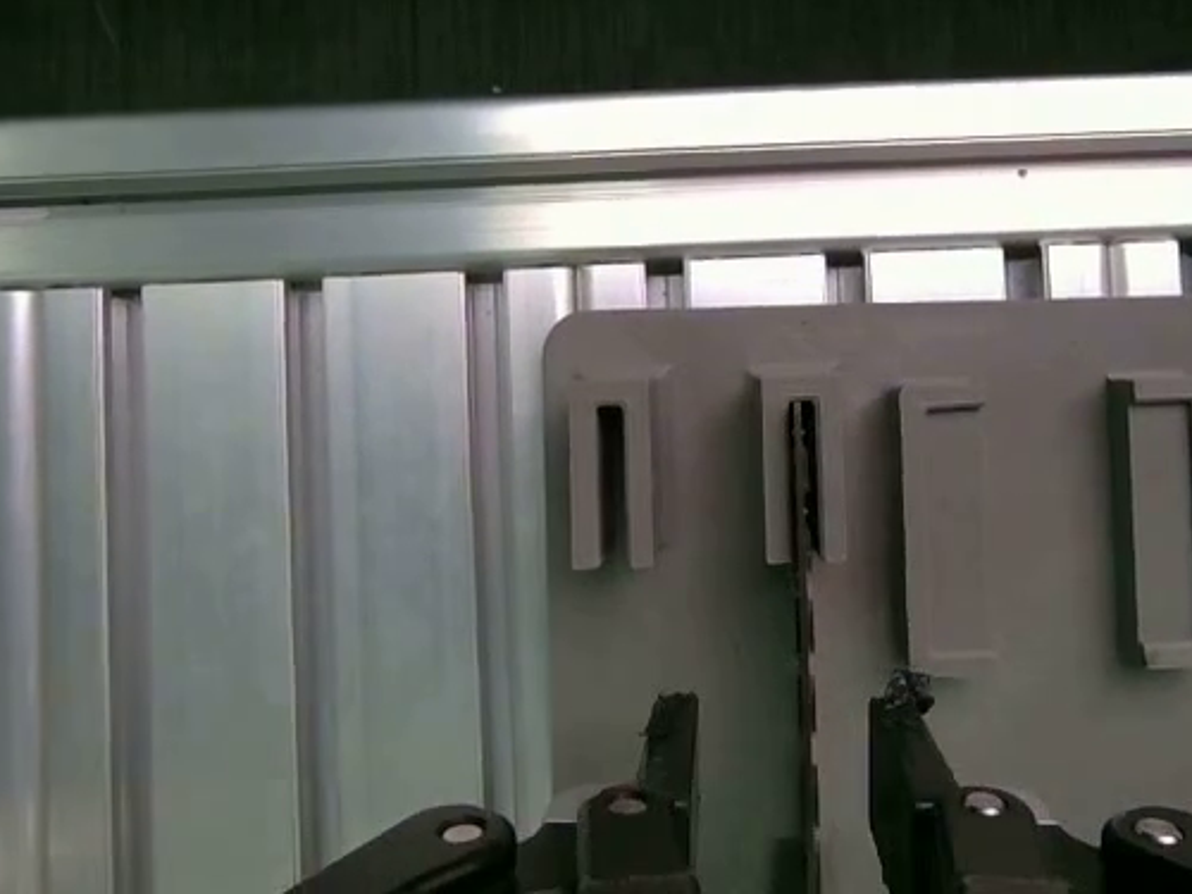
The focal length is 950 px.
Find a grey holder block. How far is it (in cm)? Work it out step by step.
Location: (1162, 416)
Opposite edges: (1162, 372), (1175, 667)
Size in pixels = sqrt((1175 - 1162)^2 + (667 - 372)^2) = 295 px
Physical size: about 5.9 cm
Distance = focal length * physical size / size in pixels = 950 * 5.9 / 295 = 19.0 cm
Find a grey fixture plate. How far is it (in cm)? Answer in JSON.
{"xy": [1071, 513], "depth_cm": 19.9}
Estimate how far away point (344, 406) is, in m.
0.204
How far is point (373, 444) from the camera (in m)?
0.203
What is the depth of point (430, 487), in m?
0.203
